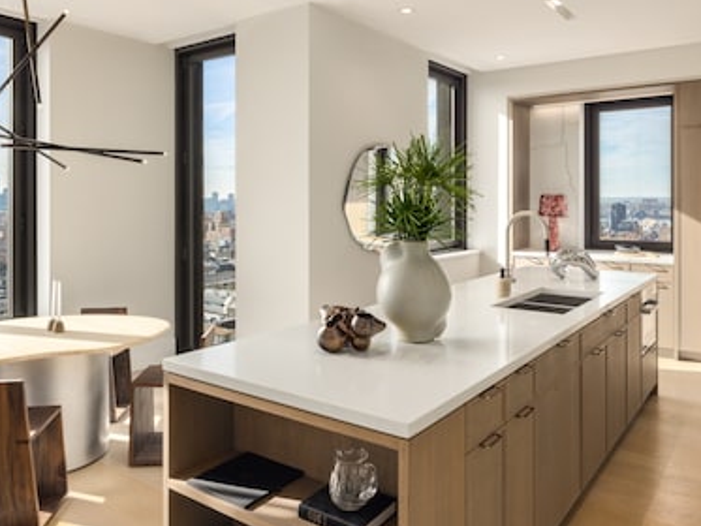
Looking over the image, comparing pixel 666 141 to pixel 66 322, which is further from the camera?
pixel 666 141

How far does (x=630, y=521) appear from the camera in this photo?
103 inches

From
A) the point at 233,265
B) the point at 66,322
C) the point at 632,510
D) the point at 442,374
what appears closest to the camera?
the point at 442,374

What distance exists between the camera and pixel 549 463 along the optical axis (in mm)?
2231

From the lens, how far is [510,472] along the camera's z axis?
1.89 meters

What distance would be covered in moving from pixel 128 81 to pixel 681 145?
4.51m

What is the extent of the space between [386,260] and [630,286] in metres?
1.99

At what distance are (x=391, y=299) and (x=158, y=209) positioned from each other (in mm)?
3635

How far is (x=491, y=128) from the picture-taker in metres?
6.32

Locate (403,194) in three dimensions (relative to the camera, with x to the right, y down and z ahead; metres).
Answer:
(0.17, -0.22, 2.08)

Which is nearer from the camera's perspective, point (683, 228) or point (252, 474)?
point (252, 474)

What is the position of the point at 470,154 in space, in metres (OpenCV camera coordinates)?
(1.21, -1.07, 6.42)

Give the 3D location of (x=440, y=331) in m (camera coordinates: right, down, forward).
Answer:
(0.31, 0.24, 2.20)

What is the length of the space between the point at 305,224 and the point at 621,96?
130 inches

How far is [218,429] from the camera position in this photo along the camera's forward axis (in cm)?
213

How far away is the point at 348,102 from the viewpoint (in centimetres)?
460

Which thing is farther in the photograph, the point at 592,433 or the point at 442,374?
the point at 592,433

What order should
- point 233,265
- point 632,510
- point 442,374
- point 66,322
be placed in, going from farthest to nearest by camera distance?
point 233,265 > point 66,322 > point 632,510 > point 442,374

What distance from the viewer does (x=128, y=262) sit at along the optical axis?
509 centimetres

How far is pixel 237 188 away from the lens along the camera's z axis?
4.71 m

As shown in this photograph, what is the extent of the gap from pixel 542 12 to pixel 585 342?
2775 mm

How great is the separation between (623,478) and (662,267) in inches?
117

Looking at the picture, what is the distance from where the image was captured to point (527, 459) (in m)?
2.02
